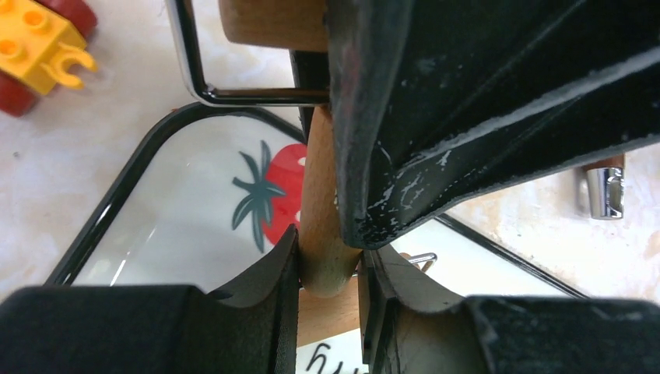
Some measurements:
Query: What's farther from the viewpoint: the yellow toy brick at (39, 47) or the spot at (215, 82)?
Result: The spot at (215, 82)
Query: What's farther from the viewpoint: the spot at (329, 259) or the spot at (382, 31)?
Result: The spot at (329, 259)
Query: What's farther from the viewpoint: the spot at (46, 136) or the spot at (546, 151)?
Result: The spot at (46, 136)
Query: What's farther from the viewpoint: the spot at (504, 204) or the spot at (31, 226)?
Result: The spot at (504, 204)
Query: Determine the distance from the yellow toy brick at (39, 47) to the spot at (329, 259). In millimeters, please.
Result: 151 mm
